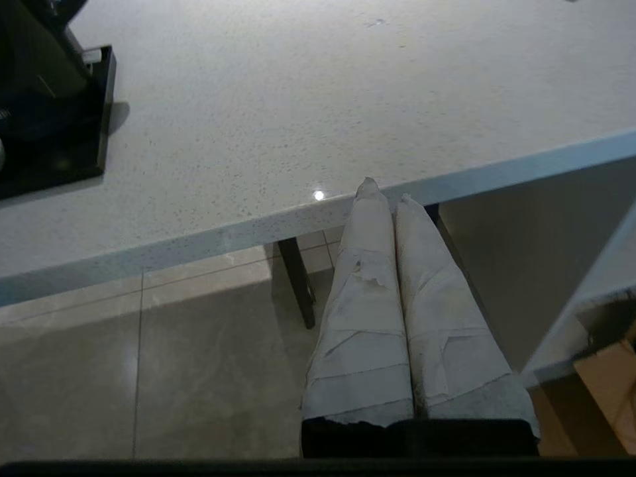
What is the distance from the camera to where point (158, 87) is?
0.513m

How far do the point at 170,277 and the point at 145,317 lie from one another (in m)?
0.146

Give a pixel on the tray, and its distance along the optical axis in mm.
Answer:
(103, 99), 491 mm

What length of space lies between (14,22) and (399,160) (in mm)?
372

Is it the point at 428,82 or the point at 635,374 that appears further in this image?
the point at 635,374

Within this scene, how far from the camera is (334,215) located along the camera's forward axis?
391mm

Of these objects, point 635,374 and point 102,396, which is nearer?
point 635,374

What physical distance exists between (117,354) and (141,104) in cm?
95.4

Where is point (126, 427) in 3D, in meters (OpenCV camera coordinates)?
(-0.486, 0.482, 1.122)

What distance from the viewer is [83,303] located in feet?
4.448

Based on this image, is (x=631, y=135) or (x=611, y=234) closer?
(x=631, y=135)

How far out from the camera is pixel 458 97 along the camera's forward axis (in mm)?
449

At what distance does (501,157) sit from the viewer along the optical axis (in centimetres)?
39.1

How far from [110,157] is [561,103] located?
469 mm

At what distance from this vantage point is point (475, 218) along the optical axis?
1.001 meters

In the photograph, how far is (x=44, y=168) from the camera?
0.440 meters

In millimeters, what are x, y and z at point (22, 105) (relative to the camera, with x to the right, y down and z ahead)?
(-295, -133, 451)

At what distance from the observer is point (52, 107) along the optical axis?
0.464 m
